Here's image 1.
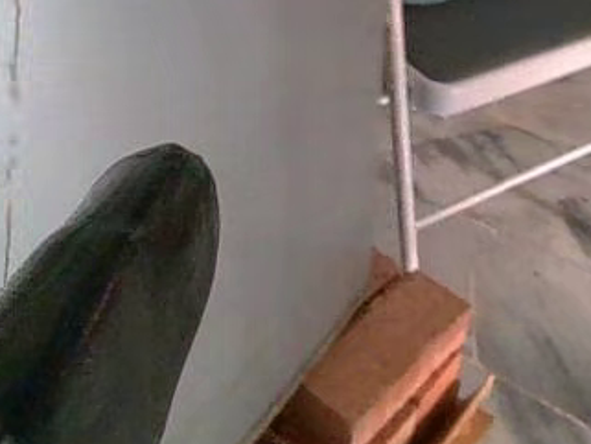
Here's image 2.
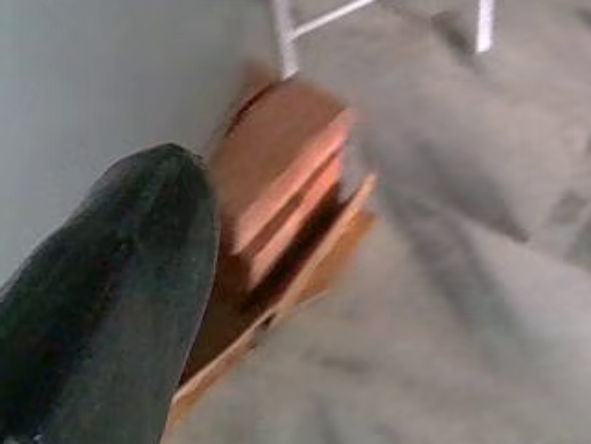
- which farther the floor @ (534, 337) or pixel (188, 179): the floor @ (534, 337)
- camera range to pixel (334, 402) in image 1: 74.5 cm
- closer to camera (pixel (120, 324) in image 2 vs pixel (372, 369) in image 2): pixel (120, 324) in image 2
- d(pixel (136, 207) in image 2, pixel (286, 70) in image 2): 88.0 cm
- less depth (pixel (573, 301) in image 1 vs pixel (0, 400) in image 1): pixel (0, 400) in image 1
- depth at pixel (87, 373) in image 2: 6.9 cm
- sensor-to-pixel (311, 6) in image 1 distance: 49.6 cm
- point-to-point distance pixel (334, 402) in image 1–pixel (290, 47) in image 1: 38.8 cm
